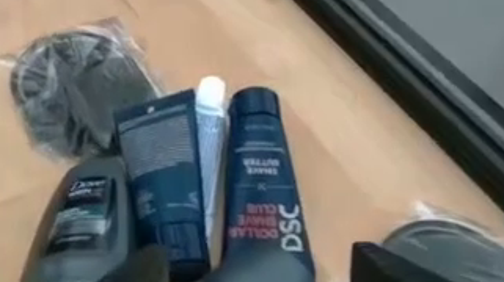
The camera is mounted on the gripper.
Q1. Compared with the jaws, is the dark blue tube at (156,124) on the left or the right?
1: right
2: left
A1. 2

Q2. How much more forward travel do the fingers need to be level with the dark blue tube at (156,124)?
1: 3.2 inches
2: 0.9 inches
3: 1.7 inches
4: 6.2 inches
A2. 4

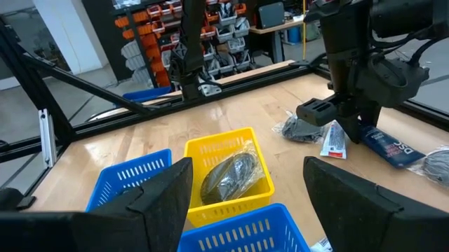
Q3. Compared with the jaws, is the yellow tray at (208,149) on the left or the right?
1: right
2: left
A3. 2

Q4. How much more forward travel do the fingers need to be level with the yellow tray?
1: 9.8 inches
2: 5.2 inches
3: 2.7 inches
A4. 1

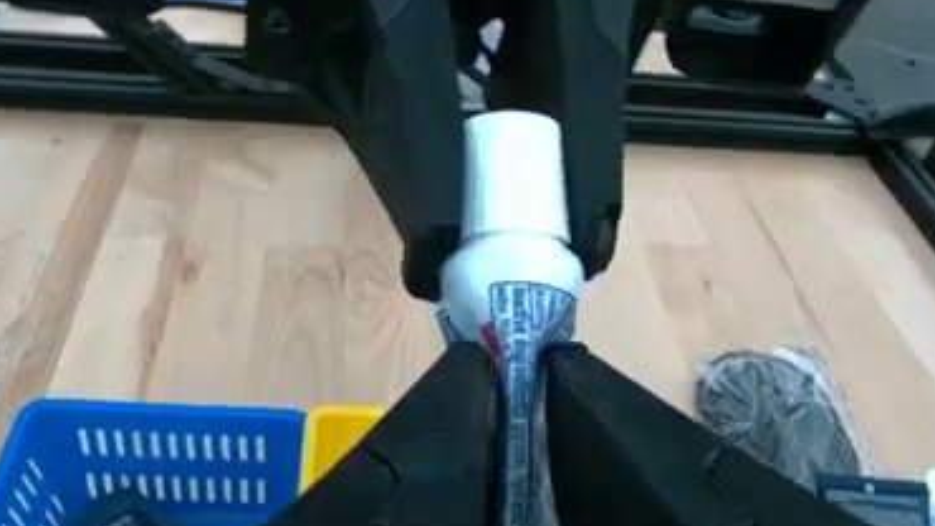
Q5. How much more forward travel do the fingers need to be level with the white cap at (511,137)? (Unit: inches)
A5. 0.6 inches.

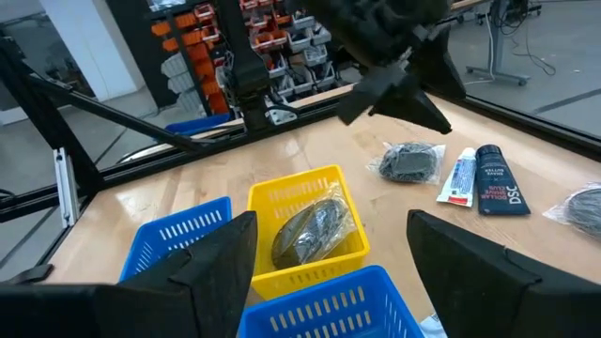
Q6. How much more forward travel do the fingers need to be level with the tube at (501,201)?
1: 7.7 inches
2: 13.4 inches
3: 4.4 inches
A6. 1

